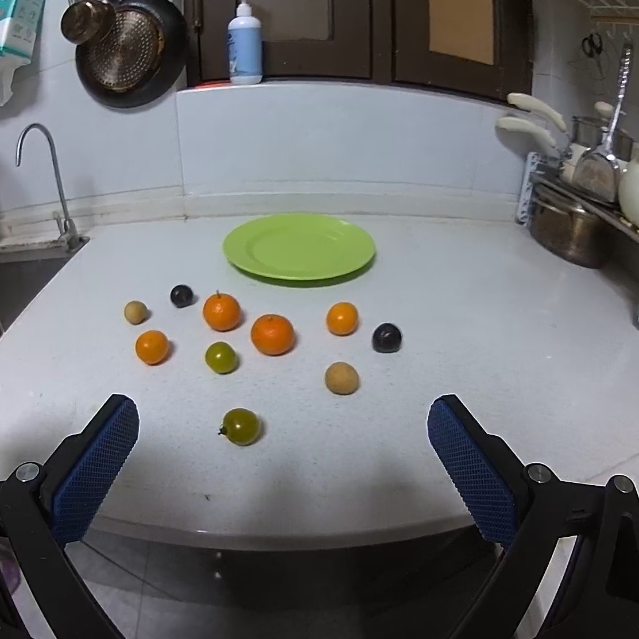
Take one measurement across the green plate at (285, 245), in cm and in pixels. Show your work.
Actual size ≈ 21.8 cm
Edge pixels: (223, 247), (375, 247)
Apparent size = 375 − 223 = 152 px
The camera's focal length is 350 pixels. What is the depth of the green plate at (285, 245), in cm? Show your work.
Distance = focal length × actual size / apparent size = 350 × 21.8 / 152 = 50.2 cm
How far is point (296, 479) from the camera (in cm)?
22.4
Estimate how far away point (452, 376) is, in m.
0.30
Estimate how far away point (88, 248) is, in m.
0.57
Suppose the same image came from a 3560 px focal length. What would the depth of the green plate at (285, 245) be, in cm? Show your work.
Distance = focal length × actual size / apparent size = 3560 × 21.8 / 152 = 510.6 cm
